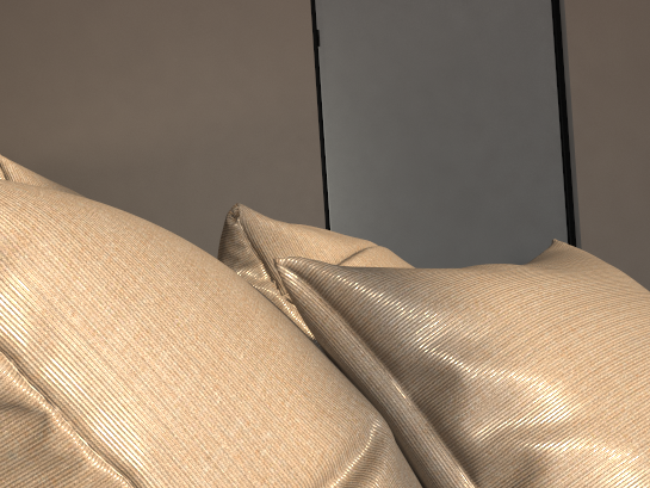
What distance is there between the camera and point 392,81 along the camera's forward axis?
12.9 ft

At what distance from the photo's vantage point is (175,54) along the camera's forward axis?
146 inches

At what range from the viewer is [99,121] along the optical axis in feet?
11.9

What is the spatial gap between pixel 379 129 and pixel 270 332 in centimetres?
320

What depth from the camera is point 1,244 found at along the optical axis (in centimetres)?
62

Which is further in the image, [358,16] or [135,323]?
[358,16]

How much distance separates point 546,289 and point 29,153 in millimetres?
2978

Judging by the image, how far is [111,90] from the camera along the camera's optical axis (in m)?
3.64

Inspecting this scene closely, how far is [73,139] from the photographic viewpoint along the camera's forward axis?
3.61 meters

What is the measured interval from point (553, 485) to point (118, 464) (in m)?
0.31

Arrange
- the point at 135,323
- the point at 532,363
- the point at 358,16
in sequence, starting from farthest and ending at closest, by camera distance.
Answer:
1. the point at 358,16
2. the point at 532,363
3. the point at 135,323

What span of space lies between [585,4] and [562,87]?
33 centimetres

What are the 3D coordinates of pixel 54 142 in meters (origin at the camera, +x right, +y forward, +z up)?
(-0.92, 3.59, 0.34)

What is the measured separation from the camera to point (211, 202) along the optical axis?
3703 mm

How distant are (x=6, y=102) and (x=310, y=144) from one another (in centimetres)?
106

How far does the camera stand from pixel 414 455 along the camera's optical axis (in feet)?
2.60

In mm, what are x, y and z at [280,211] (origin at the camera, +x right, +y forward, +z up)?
(-158, 3755, 114)

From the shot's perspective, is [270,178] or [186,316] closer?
[186,316]

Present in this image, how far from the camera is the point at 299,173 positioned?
378 centimetres

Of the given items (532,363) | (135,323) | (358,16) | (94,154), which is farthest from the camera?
(358,16)

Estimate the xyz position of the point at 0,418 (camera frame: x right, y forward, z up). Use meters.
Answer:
(-0.20, 0.64, -0.11)

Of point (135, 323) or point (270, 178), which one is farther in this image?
point (270, 178)

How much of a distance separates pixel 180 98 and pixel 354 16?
734 mm
